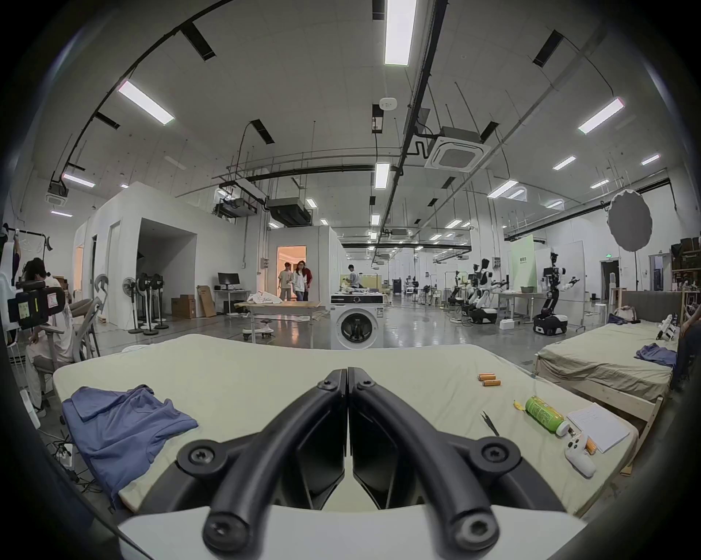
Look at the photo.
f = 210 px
Q: How much distance separates the camera from the spot at column 195, row 241?
A. 2.3 m
B. 9.7 m
C. 4.7 m
D. 20.0 m
A: C.
Q: Q: distance between the spot at column 267, row 236 and the spot at column 290, row 207?
A. 0.4 m
B. 4.2 m
C. 0.9 m
D. 1.9 m
A: D.
Q: Which object lies further away from the lens, the spot at column 304, row 233 or the spot at column 420, row 384?
A. the spot at column 420, row 384
B. the spot at column 304, row 233
A: B.
Q: Estimate depth: the spot at column 261, row 176.
A. 1.3 m
B. 4.6 m
C. 2.4 m
A: B.
